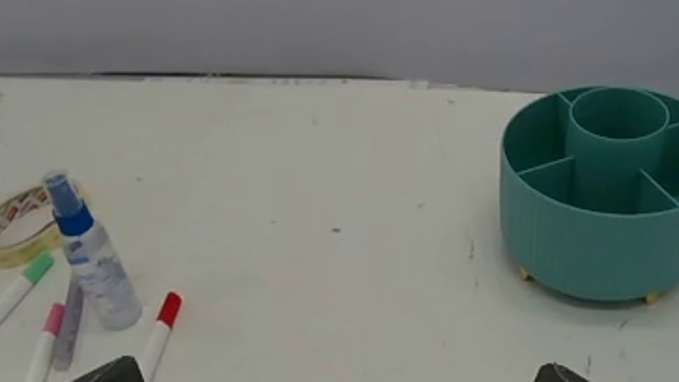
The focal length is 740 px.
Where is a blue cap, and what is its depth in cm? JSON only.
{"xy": [73, 218], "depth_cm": 47.6}
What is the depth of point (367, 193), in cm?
62.9
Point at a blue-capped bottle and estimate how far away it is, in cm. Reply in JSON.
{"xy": [94, 261], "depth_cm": 49.8}
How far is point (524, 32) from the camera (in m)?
0.716
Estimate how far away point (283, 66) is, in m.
0.803
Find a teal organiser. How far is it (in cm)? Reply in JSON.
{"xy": [614, 175], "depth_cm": 47.1}
